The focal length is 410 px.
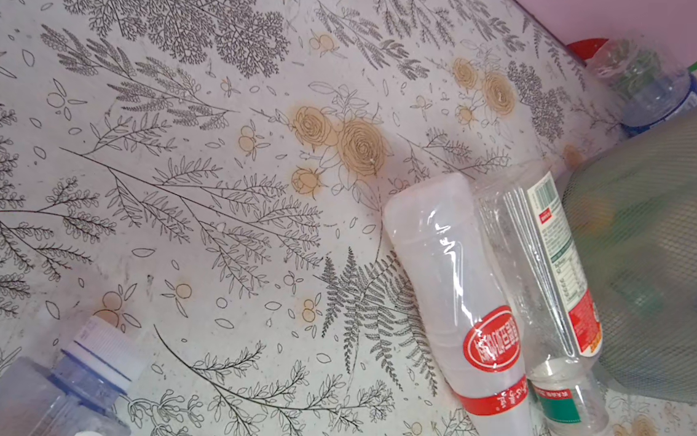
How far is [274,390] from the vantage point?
23.1cm

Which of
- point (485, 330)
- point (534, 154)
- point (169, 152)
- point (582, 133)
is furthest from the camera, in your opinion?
point (582, 133)

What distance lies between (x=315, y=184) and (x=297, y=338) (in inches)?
3.86

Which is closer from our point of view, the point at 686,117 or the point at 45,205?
the point at 45,205

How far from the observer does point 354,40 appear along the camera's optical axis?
0.34m

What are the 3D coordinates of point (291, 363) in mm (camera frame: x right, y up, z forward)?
(-36, -83, 241)

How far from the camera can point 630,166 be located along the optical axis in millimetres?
367

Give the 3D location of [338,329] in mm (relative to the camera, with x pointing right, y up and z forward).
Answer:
(-8, -69, 264)

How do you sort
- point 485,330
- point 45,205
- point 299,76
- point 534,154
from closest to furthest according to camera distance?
point 45,205, point 485,330, point 299,76, point 534,154

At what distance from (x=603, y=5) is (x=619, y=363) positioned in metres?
0.35

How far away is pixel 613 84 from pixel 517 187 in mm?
288

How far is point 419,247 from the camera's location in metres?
0.26

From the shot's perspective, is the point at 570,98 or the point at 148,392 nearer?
the point at 148,392

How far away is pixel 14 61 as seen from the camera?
0.680ft

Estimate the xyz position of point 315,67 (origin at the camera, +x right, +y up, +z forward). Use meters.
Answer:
(-0.027, 0.099, 0.312)

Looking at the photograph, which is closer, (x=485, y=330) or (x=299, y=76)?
(x=485, y=330)

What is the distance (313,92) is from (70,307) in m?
0.20

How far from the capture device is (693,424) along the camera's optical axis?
17.74 inches

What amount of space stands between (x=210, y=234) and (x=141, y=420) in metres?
0.10

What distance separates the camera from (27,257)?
0.18m

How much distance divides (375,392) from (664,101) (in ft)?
1.37

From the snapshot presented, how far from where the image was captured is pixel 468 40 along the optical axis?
41.5 centimetres

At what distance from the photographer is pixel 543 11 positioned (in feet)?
1.68
